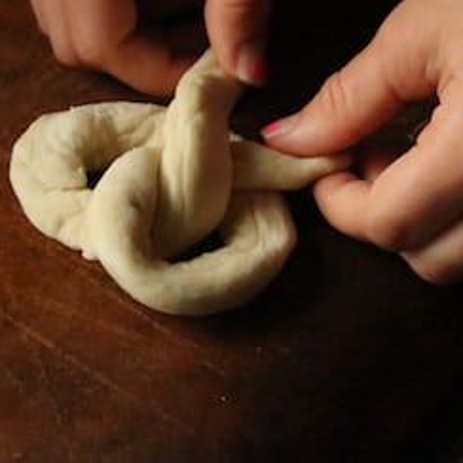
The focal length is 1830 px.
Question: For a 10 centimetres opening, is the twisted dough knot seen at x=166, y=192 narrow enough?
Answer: yes

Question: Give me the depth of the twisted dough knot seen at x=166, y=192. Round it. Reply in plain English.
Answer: From the viewpoint of this photo, the twisted dough knot seen at x=166, y=192 is 53 centimetres away.

